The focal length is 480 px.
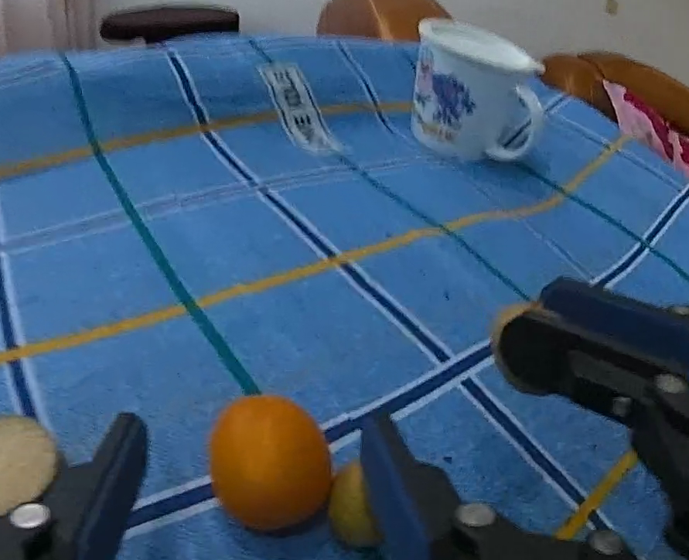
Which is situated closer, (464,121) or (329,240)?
(329,240)

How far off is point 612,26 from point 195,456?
3.142 metres

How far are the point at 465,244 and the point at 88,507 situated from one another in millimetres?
237

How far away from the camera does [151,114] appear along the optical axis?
11.56 inches

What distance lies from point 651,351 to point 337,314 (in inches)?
5.03

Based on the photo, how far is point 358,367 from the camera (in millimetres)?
183

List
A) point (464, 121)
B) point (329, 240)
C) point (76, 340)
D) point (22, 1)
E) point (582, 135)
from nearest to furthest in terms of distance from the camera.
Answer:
1. point (76, 340)
2. point (329, 240)
3. point (464, 121)
4. point (582, 135)
5. point (22, 1)

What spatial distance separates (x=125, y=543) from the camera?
0.112m

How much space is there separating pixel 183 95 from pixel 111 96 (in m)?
0.052

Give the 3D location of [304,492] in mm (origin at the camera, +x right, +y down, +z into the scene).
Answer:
(-9, 57, 119)

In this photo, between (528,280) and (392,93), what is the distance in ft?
0.766

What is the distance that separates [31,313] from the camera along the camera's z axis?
6.55 inches

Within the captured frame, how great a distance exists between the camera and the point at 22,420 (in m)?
0.106

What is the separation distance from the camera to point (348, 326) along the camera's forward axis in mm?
199

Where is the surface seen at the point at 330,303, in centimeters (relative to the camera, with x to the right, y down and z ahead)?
(-0.6, 1.0, 20.8)

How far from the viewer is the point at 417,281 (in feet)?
0.752

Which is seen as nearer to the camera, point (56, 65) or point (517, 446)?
point (517, 446)

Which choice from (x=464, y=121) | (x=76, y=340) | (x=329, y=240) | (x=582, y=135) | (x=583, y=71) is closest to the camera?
(x=76, y=340)

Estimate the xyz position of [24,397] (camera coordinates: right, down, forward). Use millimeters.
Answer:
(-113, 42, 137)

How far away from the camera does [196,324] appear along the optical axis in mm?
183

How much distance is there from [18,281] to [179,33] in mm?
1843

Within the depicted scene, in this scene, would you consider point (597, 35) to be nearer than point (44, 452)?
No

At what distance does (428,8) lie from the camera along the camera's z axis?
127.8 cm
